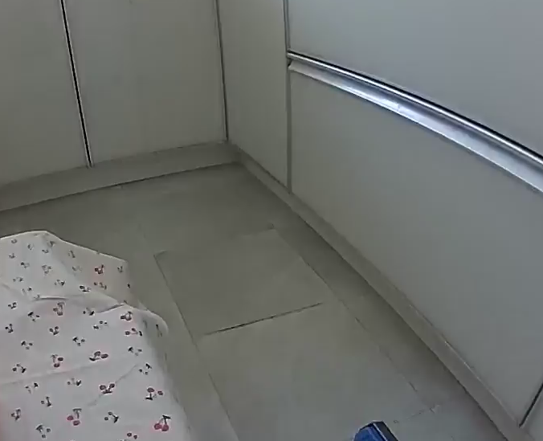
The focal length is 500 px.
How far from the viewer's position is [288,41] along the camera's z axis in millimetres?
972

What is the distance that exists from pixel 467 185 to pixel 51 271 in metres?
0.534

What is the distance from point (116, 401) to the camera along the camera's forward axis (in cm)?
38.2

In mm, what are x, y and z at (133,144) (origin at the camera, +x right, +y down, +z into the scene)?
(-372, -217, 1325)

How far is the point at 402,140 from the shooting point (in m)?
0.732

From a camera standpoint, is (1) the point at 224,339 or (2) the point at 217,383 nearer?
(2) the point at 217,383

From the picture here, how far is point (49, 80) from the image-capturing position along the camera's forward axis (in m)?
1.139

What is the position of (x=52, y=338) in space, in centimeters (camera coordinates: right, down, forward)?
(-21.5, 11.5, 44.6)

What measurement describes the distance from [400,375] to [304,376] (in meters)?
0.163

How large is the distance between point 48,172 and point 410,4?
3.361 ft

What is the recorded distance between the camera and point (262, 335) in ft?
2.762

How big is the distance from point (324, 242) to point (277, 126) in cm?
28.2

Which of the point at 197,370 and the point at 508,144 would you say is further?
the point at 197,370

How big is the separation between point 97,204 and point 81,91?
31.2cm

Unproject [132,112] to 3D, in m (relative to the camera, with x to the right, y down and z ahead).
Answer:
(-0.363, -0.299, 1.280)

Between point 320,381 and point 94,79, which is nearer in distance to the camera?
point 320,381

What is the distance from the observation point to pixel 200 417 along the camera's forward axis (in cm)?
67.9

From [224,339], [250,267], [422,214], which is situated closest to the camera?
[422,214]

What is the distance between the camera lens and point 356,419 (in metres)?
0.687

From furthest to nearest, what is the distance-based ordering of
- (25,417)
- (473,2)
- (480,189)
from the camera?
(480,189) > (473,2) > (25,417)

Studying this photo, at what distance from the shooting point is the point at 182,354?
791mm

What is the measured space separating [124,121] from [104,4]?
0.329 m

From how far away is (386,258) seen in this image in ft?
2.743
